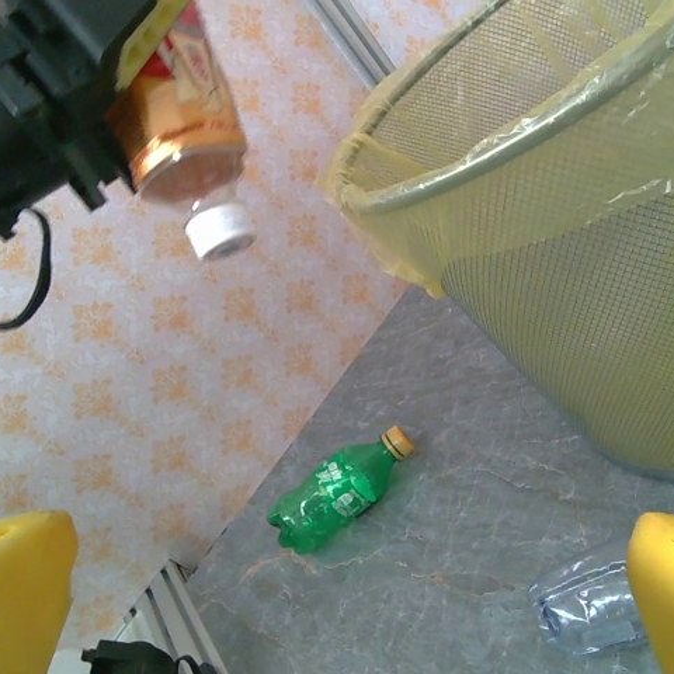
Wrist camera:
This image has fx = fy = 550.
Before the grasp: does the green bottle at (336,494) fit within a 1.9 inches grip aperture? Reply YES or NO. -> NO.
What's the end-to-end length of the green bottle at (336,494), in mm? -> That's around 166 millimeters.
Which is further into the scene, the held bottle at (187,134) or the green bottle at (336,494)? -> The more distant is the green bottle.
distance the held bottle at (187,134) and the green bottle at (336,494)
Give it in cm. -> About 37.5 centimeters apart.
